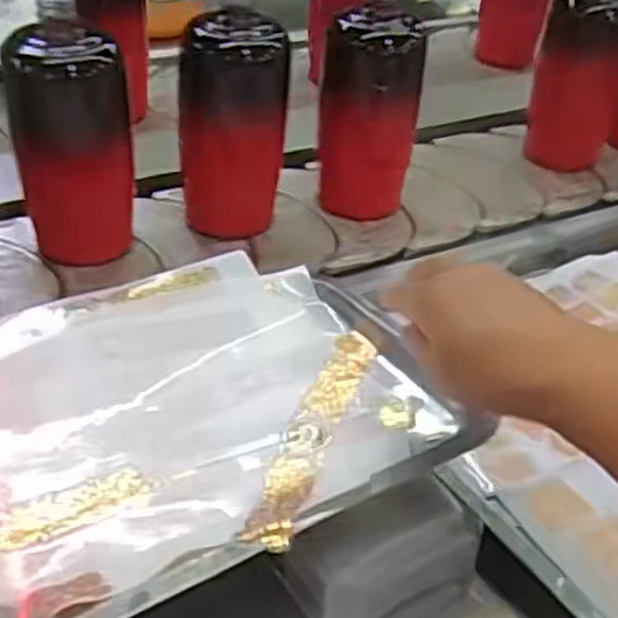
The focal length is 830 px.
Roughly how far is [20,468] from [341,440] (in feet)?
0.55

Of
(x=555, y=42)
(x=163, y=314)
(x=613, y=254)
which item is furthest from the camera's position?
(x=555, y=42)

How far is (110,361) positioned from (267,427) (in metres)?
0.11

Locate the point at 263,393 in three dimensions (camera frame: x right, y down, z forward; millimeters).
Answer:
(-26, 50, 484)

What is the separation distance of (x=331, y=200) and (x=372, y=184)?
38 mm

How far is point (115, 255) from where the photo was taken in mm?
646

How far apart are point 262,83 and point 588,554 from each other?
0.39 meters

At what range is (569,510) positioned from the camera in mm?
465

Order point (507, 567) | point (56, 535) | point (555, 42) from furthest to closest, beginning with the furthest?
point (555, 42) → point (507, 567) → point (56, 535)

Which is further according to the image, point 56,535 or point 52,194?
point 52,194

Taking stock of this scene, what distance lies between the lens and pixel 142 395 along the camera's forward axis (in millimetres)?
479

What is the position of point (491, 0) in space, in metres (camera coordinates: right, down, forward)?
(0.235, -0.398, 1.061)

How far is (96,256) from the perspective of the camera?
64.0 centimetres

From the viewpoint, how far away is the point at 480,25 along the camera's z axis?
108.8 centimetres

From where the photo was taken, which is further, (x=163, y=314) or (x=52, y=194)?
(x=52, y=194)

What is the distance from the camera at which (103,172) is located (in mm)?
601

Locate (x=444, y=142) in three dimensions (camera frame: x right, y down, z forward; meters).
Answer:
(0.140, -0.173, 0.855)

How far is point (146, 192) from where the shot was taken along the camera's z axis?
71.1 centimetres

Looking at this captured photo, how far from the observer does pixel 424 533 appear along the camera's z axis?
1.317 feet

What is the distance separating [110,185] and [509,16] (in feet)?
2.20

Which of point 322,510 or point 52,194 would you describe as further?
point 52,194

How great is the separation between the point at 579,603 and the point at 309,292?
10.27 inches

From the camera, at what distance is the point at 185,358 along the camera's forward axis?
50.7 cm
